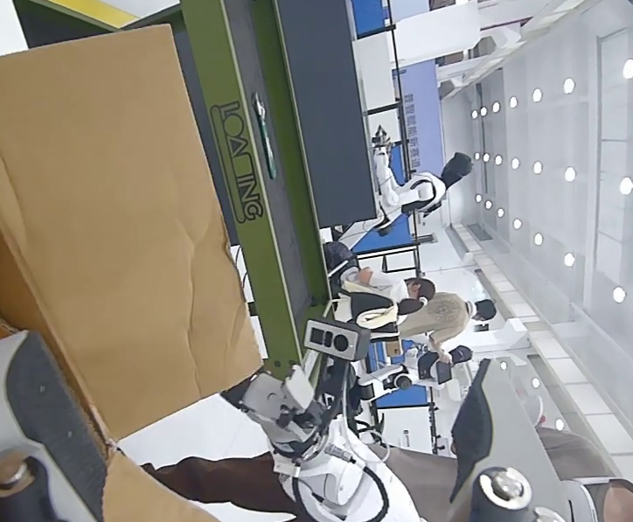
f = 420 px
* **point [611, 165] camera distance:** 18.4 feet
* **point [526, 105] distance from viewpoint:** 23.8 feet
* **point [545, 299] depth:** 22.4 feet
